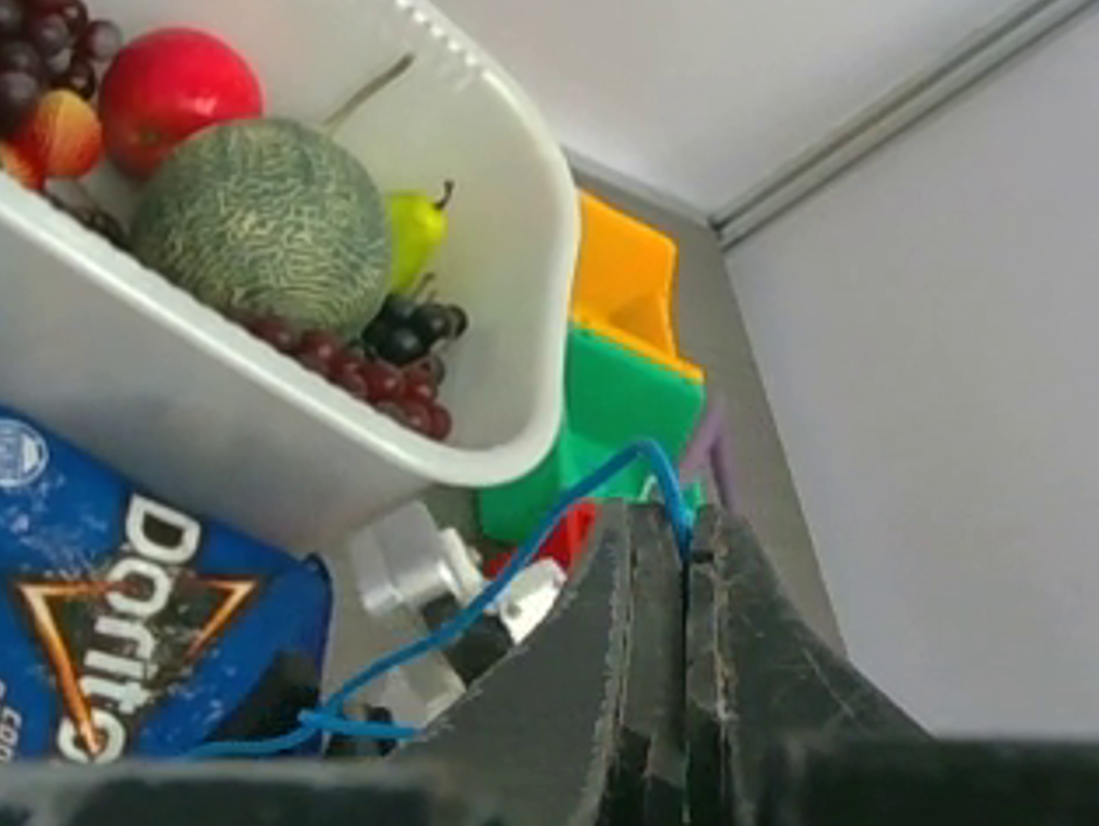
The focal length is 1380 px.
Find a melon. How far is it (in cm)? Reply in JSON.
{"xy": [267, 218], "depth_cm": 60.6}
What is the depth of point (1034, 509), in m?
1.01
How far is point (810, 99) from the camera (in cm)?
112.9
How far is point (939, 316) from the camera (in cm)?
109.4
